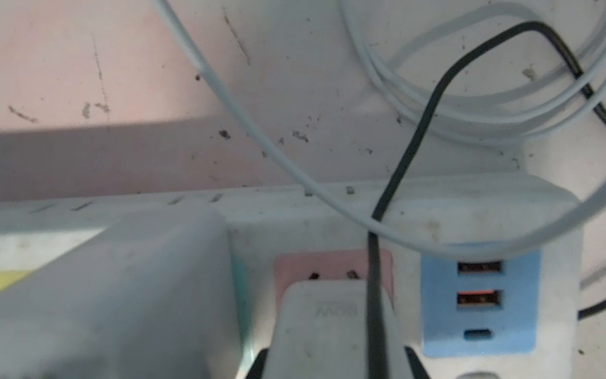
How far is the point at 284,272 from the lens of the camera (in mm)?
94

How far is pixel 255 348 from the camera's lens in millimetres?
99

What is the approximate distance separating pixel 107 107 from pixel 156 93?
0.054 feet

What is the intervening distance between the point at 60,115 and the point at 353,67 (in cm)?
9.5

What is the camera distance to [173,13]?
105 millimetres

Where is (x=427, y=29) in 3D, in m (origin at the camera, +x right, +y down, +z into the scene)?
(0.039, -0.046, 0.101)

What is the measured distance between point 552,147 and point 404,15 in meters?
0.063

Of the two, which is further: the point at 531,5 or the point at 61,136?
the point at 61,136

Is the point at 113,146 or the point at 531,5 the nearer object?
the point at 531,5

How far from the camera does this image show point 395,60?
10.4 centimetres

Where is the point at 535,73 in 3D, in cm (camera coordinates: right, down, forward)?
(7.4, -3.4, 10.2)

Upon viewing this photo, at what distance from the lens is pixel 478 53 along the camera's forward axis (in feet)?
0.328

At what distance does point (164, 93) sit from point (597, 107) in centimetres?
13.9

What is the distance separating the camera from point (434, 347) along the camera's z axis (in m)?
0.093

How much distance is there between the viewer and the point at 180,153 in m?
0.116

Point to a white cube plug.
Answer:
(322, 357)

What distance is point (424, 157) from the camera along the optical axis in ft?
0.365

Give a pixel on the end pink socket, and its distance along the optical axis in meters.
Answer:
[301, 266], 0.094 meters
